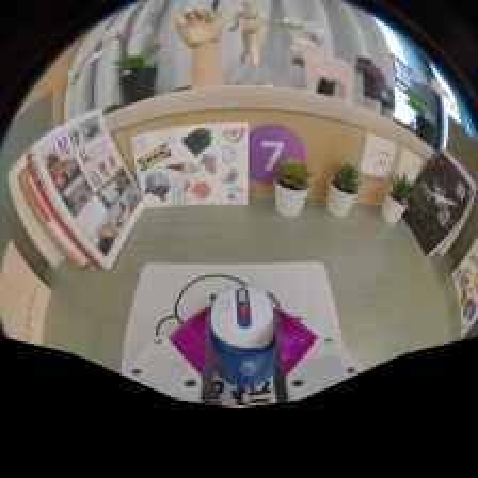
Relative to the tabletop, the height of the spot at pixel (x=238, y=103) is 0.180 m.
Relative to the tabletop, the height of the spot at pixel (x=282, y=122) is 0.149 m.
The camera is 0.207 m above the tabletop.
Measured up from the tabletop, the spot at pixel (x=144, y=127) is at 0.159 m.
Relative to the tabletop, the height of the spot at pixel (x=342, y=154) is 0.106 m.
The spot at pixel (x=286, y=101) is 0.187 m above the tabletop.
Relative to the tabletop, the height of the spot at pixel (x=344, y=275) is 0.000 m.
